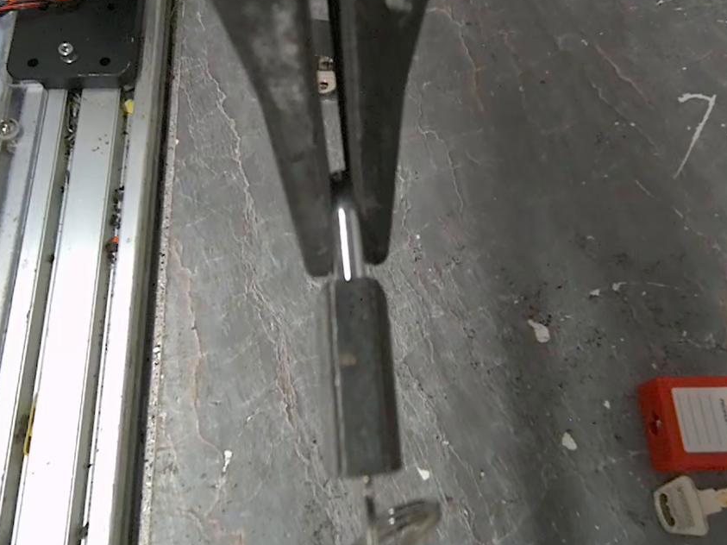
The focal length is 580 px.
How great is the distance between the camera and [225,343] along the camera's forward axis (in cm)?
28.9

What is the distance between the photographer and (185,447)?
0.891 ft

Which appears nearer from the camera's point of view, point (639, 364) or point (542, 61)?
point (639, 364)

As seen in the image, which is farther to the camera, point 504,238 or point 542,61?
point 542,61

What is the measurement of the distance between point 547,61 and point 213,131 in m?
0.21

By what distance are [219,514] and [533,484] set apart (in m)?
0.14

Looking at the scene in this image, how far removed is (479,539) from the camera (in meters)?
0.26

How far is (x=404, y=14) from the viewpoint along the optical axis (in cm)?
8.4

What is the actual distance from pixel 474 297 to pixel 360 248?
21.5cm

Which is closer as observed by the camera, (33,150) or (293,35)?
(293,35)

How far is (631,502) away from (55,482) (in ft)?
0.86

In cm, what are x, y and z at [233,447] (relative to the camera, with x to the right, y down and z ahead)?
(-6.0, 7.5, 27.2)

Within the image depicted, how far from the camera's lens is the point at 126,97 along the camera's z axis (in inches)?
13.67

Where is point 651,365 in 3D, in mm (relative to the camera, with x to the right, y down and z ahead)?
(147, 44, 296)

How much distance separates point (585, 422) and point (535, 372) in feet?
0.10

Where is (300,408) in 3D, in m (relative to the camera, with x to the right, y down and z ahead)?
(-0.030, 0.060, 0.280)

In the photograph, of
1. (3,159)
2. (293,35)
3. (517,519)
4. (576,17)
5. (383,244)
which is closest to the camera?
(293,35)

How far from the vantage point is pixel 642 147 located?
1.130 feet

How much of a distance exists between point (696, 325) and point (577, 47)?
0.18m

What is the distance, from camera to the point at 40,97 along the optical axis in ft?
1.09

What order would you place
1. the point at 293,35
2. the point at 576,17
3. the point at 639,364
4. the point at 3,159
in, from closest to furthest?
the point at 293,35, the point at 639,364, the point at 3,159, the point at 576,17

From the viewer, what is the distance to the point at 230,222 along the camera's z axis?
1.029 ft

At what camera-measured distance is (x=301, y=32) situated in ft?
0.27
